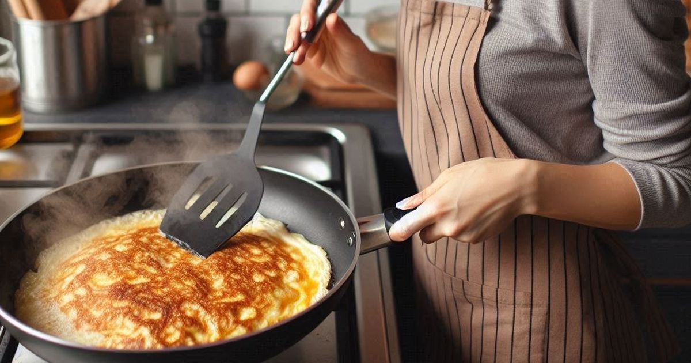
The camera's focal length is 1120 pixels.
farthest of pixel (72, 36) and the omelette seen at (169, 284) = pixel (72, 36)
depth to the spatula head (centimetres) = 100.3
true distance pixel (636, 78) to the spatula head seen at (213, 203) (centimetres) = 38.5
